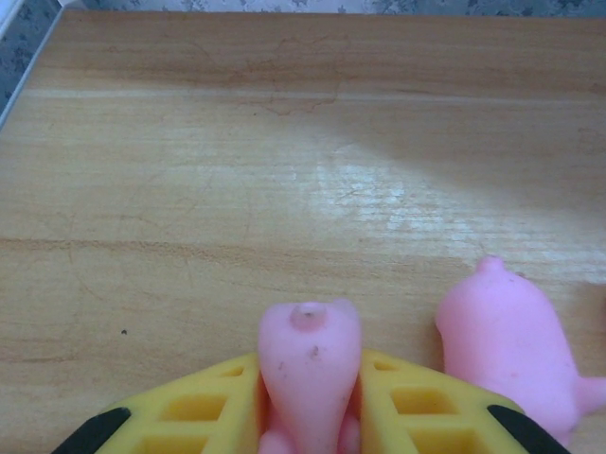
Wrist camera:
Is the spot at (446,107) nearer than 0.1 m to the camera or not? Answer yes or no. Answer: no
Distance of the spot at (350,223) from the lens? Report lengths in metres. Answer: 0.129
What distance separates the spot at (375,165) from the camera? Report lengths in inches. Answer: 5.5
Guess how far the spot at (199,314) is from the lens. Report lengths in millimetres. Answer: 118
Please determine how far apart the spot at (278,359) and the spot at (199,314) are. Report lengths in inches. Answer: 2.0
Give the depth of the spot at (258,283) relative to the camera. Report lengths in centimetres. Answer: 12.1
